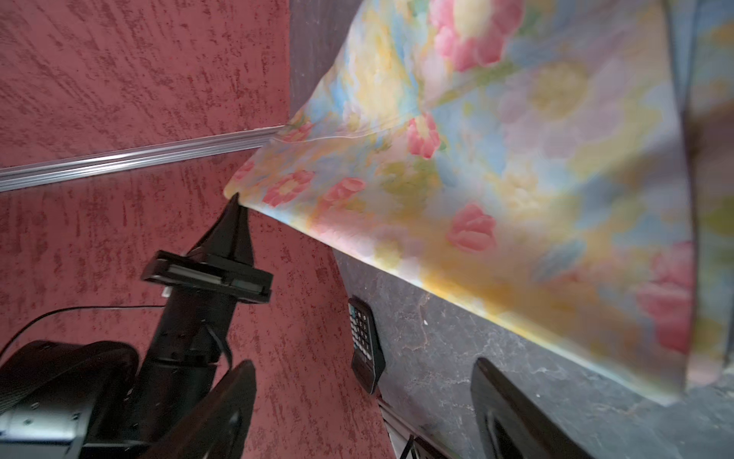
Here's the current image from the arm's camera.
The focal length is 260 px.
[request] Distance between end-effector fingertips and the black calculator (centimetres)? Digits only.
[reply] 44.4
[request] What is the lateral distance, with direction, from the gripper tips to the cloth at (x=480, y=155) (centimetres)?
[reply] right by 7.5
[request] In image space from the wrist cam, does the gripper go up or down toward the cloth at (x=480, y=155)?
[reply] up
[request] Tool tip moves 30 cm along its heading. Still short of the cloth at (x=480, y=155) afterwards?
[reply] no
